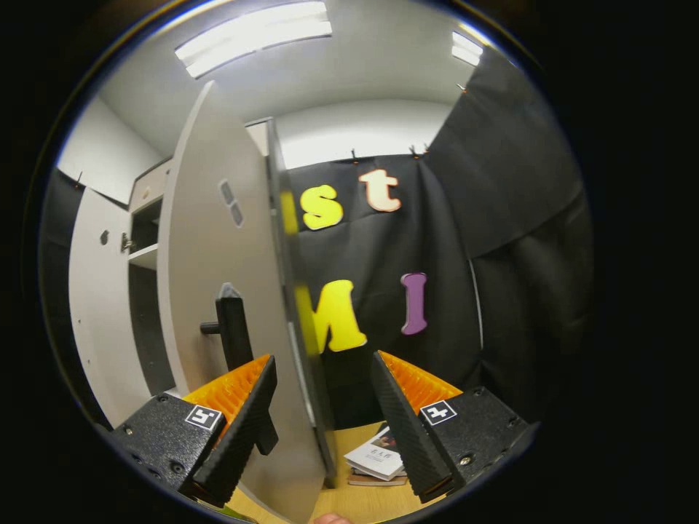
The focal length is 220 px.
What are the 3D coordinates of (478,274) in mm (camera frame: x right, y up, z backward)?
(640, -48, -927)

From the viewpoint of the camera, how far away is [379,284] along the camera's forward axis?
93.2cm

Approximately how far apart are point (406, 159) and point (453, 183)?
30.8 cm

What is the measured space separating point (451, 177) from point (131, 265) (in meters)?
1.346

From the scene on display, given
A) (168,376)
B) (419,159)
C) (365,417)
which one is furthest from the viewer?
(419,159)

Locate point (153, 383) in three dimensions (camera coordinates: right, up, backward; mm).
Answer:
(-526, -376, -307)

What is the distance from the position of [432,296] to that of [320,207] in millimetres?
686

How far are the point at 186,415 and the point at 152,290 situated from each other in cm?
65.2

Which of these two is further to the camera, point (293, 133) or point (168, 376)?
point (293, 133)

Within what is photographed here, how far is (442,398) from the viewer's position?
0.081 metres

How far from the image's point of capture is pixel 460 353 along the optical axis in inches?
36.36

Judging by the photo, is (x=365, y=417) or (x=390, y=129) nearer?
(x=365, y=417)

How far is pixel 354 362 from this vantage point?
33.58 inches

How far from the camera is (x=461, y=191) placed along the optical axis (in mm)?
896

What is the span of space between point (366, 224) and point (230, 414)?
3.107 ft

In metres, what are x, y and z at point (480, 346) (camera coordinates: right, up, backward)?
(0.740, -0.479, -0.929)

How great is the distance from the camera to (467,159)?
0.742 meters

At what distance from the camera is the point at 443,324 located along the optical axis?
0.944 m

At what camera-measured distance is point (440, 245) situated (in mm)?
994

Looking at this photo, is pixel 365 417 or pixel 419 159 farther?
pixel 419 159

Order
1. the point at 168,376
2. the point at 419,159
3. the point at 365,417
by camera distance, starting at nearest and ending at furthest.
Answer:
the point at 168,376
the point at 365,417
the point at 419,159

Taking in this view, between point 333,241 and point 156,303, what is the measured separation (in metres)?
0.739

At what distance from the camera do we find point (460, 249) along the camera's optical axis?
99.0cm
